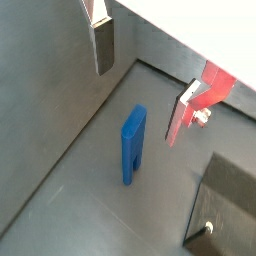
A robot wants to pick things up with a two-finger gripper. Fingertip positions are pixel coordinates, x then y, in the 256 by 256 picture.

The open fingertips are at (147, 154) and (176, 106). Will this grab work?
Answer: No

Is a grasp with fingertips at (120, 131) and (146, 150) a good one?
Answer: Yes

